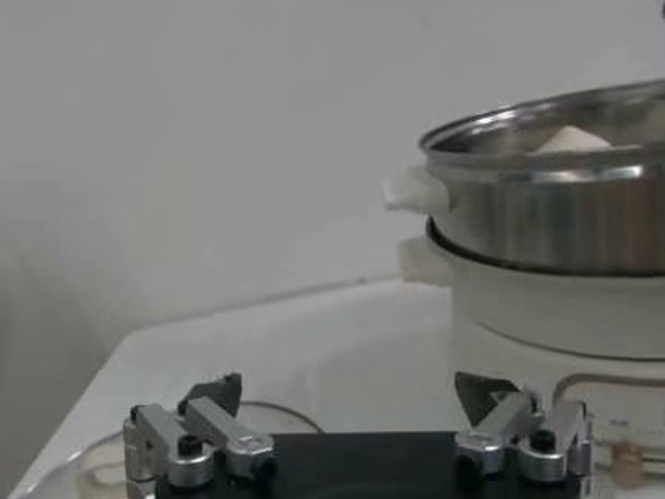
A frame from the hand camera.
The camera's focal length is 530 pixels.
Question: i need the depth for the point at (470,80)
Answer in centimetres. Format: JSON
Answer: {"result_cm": 67.7}

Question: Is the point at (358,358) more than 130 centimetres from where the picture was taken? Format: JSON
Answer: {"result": false}

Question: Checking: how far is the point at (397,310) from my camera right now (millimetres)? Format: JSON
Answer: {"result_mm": 662}

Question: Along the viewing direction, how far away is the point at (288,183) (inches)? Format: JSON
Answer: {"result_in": 28.0}

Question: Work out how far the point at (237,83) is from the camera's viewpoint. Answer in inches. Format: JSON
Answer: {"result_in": 26.3}

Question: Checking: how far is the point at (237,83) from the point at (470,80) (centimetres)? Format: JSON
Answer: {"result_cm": 29.4}

